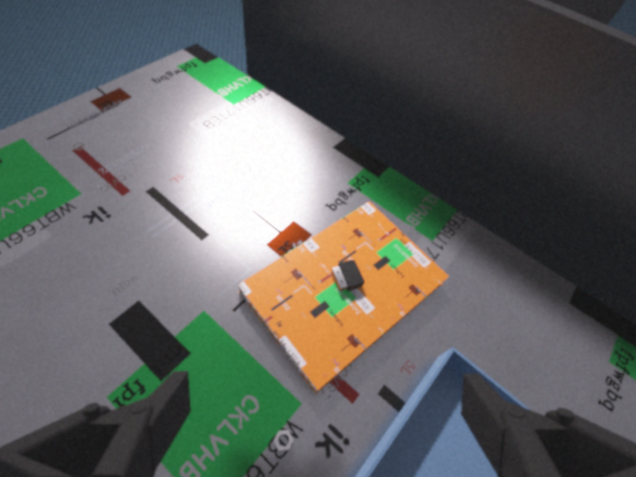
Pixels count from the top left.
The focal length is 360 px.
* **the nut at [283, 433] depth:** 33.8 centimetres
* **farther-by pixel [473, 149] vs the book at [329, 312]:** 19.8 centimetres
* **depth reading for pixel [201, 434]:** 33.8 centimetres
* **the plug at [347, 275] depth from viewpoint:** 40.8 centimetres
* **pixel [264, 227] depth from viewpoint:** 47.2 centimetres
